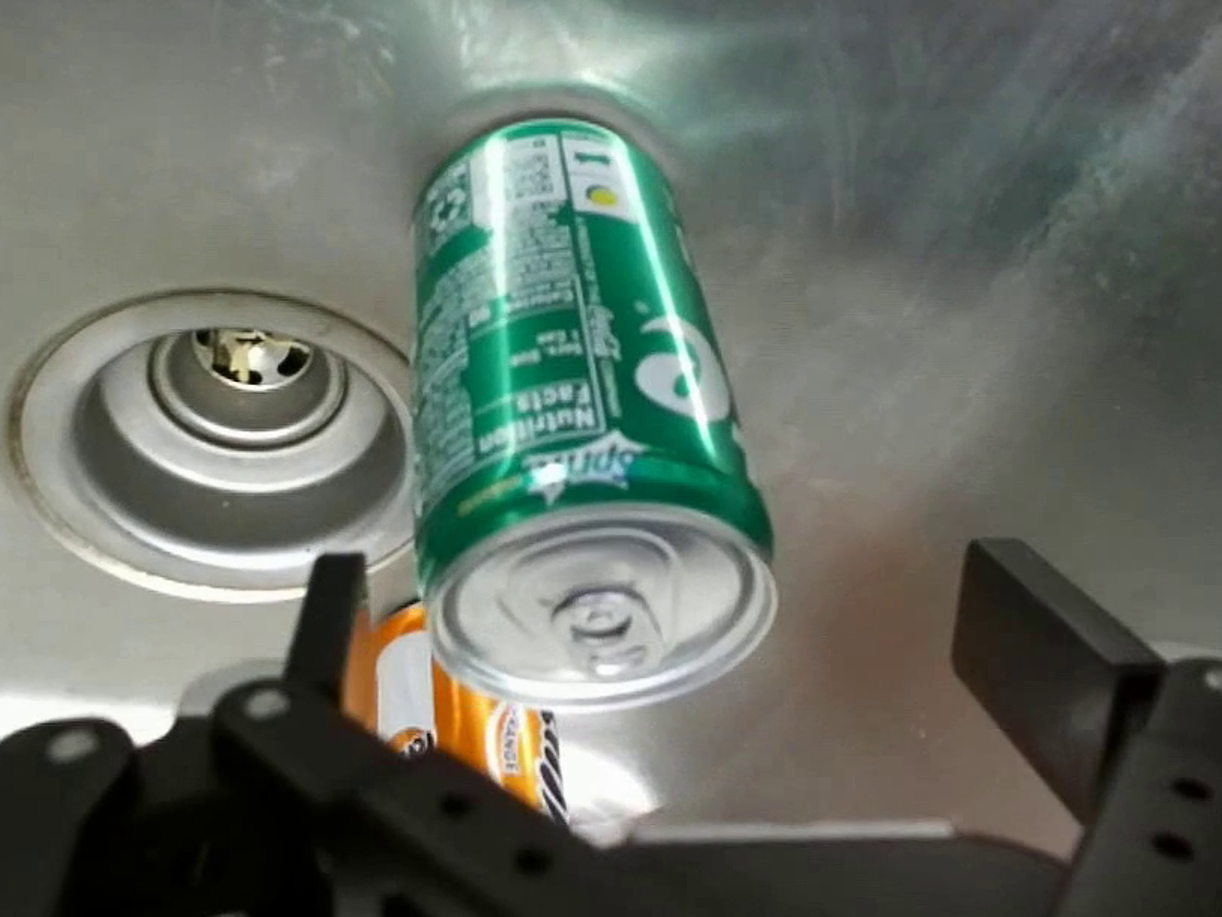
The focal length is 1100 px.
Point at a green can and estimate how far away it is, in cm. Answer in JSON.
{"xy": [597, 534], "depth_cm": 15.9}
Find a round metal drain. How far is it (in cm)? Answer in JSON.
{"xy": [209, 429], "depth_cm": 33.3}
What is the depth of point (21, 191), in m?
0.228
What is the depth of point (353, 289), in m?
0.256
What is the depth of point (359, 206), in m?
0.238
